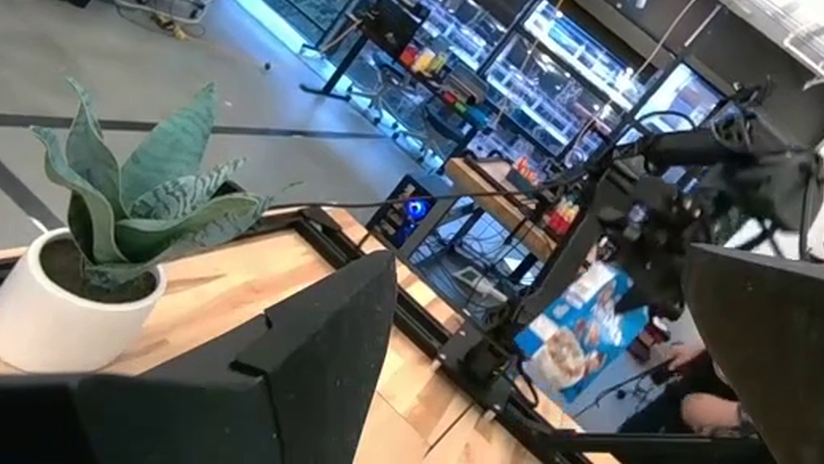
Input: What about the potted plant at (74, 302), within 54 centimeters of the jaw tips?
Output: Yep.
